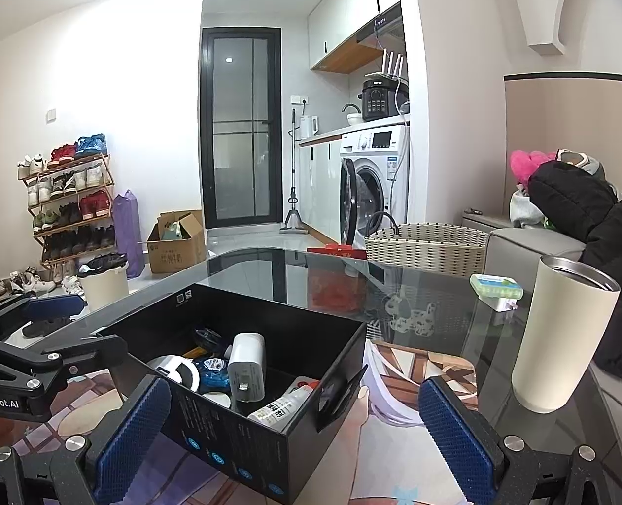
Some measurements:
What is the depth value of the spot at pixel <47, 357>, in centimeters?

10.3 centimeters

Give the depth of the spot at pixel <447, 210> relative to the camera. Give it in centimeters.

118.1 centimeters

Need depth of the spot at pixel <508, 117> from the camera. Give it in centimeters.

116.8 centimeters

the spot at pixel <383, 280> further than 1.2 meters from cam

No

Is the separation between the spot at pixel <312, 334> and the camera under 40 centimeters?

Yes

